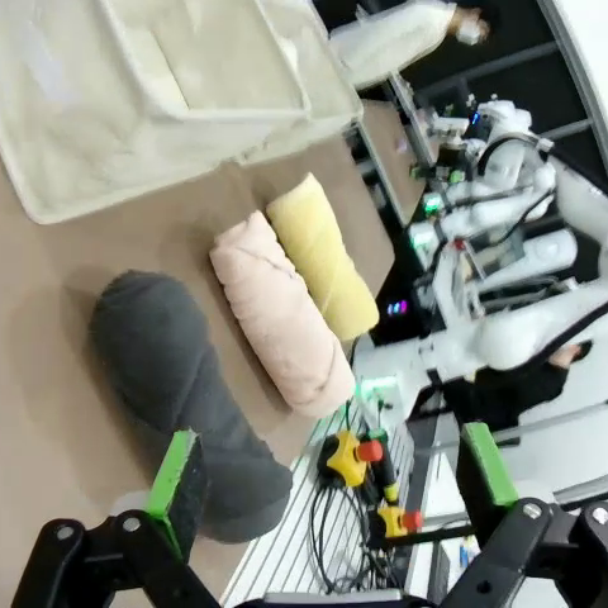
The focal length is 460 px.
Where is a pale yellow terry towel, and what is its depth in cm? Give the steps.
Location: (302, 215)
Edge pixels: (290, 193), (360, 334)
Span in pixels = sqrt((360 - 290)^2 + (334 - 193)^2) = 157 px
Physical span ≈ 20.2 cm
Depth = focal length * physical span / span in pixels = 460 * 20.2 / 157 = 59.2 cm
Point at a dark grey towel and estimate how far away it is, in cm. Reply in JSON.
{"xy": [150, 326], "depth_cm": 27.0}
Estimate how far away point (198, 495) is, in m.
0.121
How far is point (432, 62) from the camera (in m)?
3.596
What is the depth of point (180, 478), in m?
0.111
